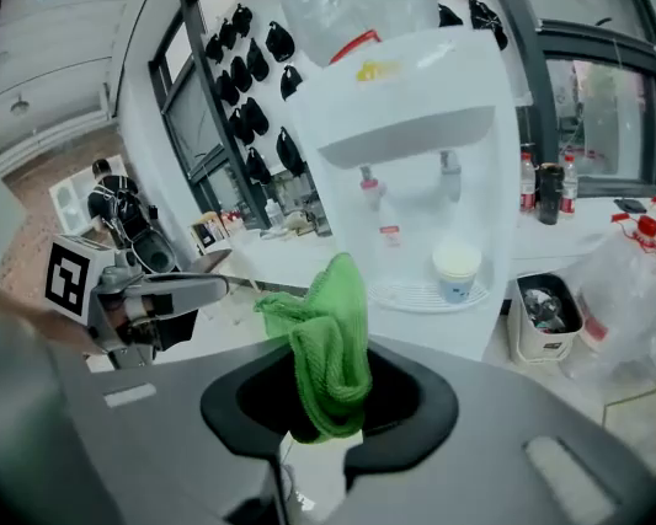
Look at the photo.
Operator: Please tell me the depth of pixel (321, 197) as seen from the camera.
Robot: 12.0in
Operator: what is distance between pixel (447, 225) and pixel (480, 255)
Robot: 2.7in
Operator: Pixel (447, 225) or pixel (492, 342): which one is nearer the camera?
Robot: pixel (447, 225)
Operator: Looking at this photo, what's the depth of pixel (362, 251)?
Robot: 14.1in
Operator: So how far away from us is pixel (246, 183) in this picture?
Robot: 46.7in
